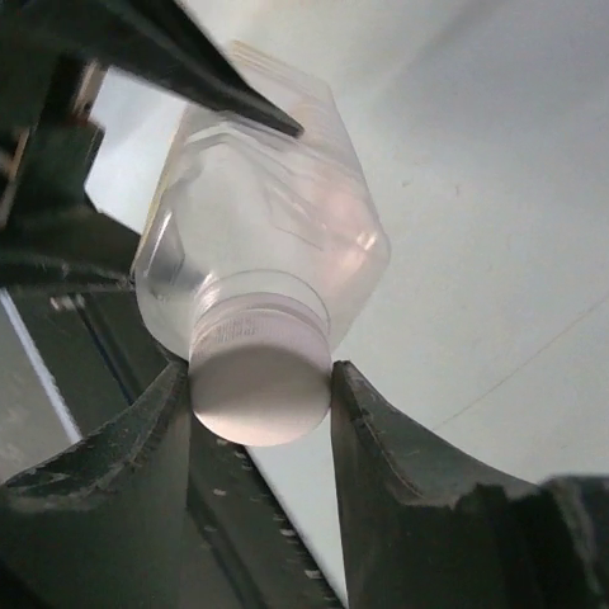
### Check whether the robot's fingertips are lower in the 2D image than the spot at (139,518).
No.

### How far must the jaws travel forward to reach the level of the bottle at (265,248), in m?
Looks like 0.042m.

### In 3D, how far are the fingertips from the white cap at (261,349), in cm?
1.7cm, roughly.

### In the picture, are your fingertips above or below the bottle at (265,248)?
The fingertips appear below the bottle at (265,248) in the picture.

